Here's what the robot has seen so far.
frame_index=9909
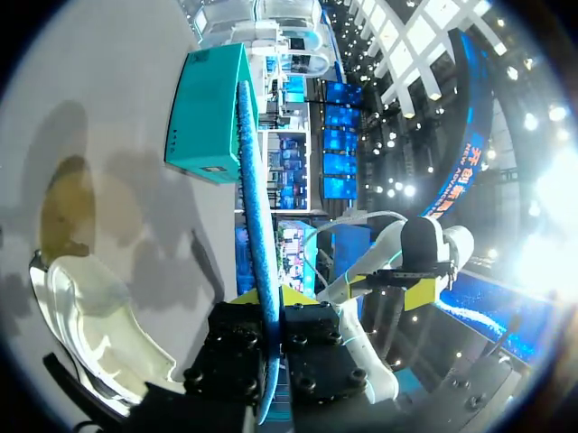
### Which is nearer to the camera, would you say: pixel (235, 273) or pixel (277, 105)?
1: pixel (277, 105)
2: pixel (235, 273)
2

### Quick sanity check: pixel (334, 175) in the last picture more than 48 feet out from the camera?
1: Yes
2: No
2

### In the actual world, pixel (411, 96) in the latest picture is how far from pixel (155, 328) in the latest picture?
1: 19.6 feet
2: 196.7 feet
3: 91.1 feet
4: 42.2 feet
1

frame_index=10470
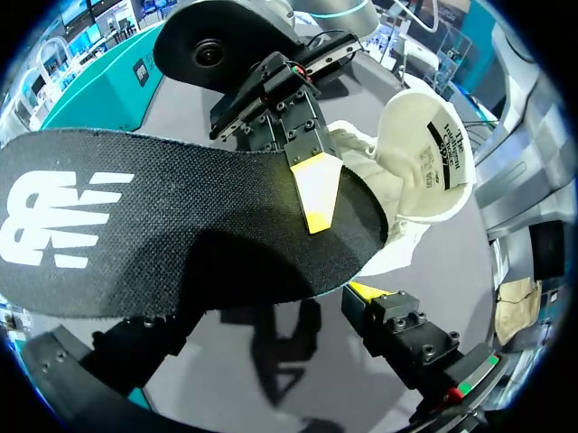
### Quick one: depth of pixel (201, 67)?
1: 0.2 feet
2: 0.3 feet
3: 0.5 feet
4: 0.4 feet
2

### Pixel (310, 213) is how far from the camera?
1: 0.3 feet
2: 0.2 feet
1

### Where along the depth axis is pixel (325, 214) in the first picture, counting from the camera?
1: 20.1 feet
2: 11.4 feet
1

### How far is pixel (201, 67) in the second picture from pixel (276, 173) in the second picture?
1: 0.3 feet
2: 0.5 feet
1

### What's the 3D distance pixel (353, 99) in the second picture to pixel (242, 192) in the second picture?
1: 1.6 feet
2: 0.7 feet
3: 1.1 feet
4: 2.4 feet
3

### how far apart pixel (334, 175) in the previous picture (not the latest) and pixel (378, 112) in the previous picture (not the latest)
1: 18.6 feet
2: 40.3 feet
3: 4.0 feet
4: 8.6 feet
4

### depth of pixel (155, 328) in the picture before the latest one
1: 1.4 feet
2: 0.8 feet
2

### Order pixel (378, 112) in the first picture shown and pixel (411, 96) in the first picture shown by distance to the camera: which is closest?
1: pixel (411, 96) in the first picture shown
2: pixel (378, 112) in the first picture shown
1

